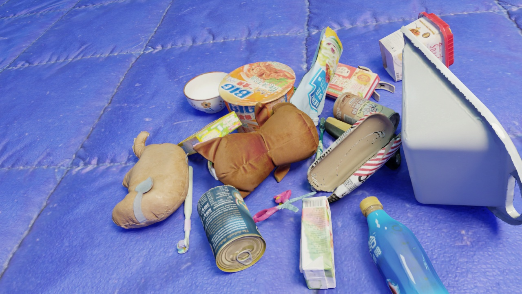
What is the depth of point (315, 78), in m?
0.727
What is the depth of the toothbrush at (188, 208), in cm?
65.1
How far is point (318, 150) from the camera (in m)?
0.684
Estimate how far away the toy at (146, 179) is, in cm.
67.8
